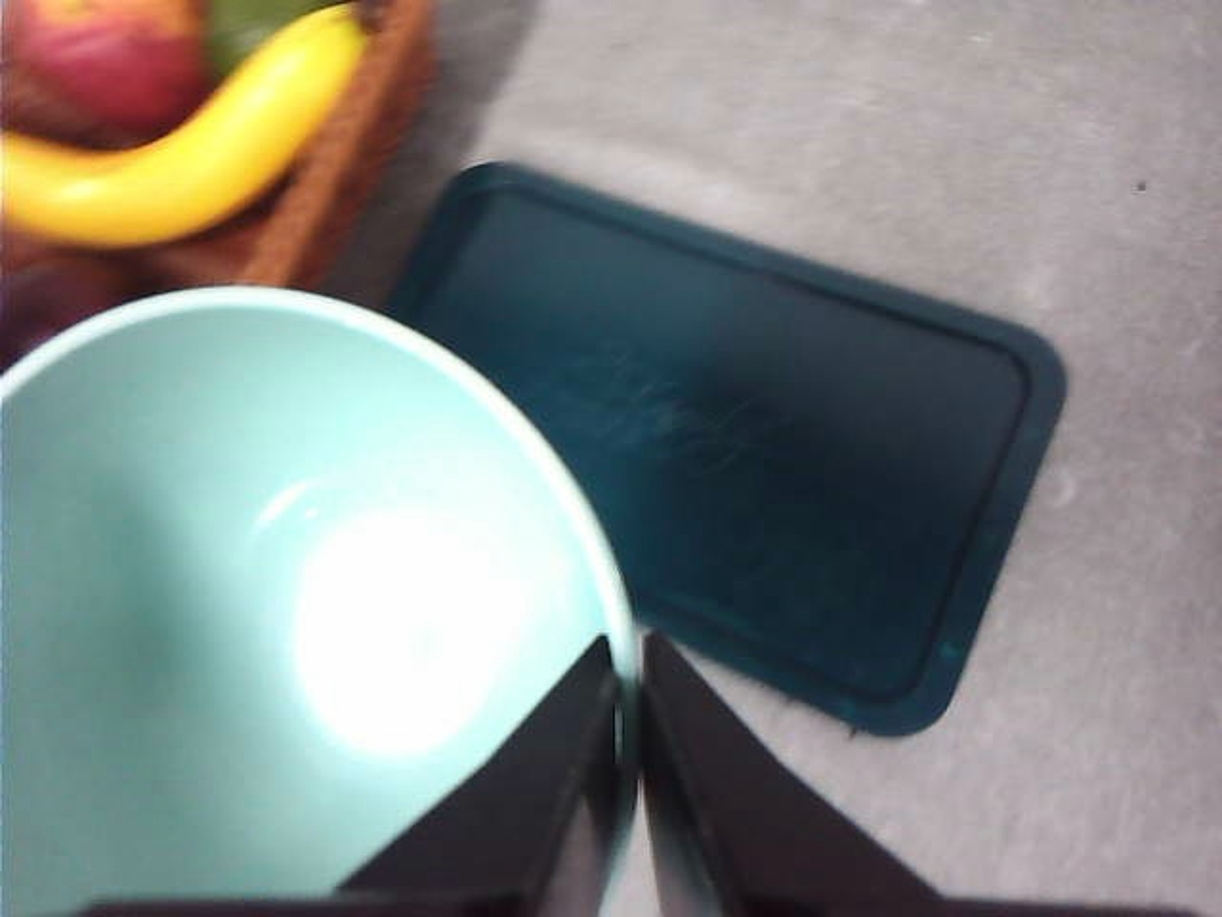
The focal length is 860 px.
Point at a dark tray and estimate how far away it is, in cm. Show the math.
Position in the image: (804, 444)
Endpoints: (422, 331), (1006, 552)
Apparent size = sqrt((1006 - 422)**2 + (552 - 331)**2) = 624 px
Physical size ~ 24.9 cm
Depth = focal length * physical size / apparent size = 860 * 24.9 / 624 = 34.3 cm
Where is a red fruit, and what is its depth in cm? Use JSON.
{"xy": [125, 58], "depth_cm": 34.6}
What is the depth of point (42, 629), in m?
0.147
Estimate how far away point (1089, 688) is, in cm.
29.8
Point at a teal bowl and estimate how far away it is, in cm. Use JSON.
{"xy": [308, 568], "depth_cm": 17.2}
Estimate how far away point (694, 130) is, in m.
0.373
